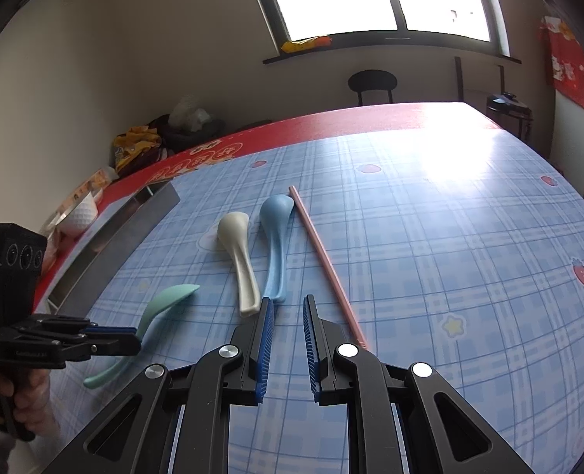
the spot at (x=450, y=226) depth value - 173 mm.
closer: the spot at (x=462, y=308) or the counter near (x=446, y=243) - The spot at (x=462, y=308).
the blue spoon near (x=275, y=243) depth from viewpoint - 205 mm.
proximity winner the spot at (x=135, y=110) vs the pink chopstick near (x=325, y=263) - The pink chopstick near (x=325, y=263).
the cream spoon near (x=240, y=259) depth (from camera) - 203 mm.
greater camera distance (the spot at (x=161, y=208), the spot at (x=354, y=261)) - The spot at (x=161, y=208).
